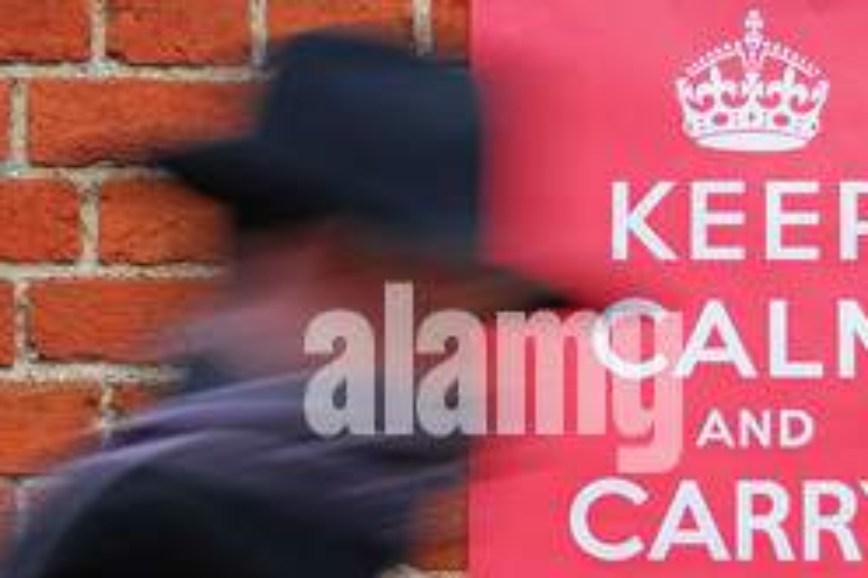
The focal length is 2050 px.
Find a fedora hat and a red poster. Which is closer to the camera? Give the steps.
Fedora hat: pixel (358, 148), depth ≈ 129.6 cm
Red poster: pixel (764, 376), depth ≈ 153.5 cm
Compare the depths: 129.6 < 153.5
Closer to the camera: fedora hat
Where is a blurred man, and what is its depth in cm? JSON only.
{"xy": [253, 562], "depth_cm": 122.2}
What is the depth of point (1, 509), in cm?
154.0
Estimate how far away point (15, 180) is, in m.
1.550
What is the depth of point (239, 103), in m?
1.550
